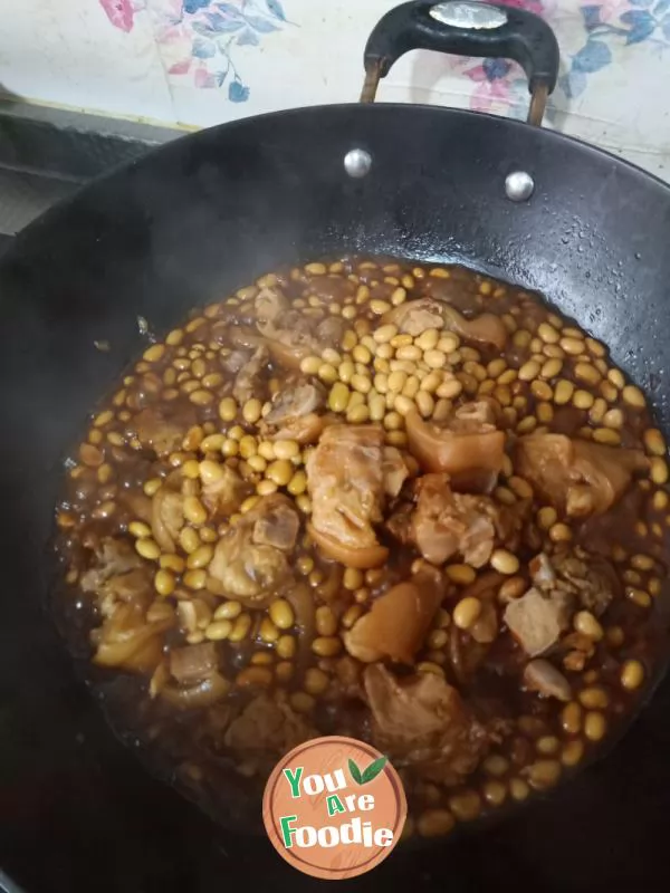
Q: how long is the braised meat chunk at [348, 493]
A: 6.2 cm
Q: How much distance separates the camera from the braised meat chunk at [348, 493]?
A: 52.0 cm
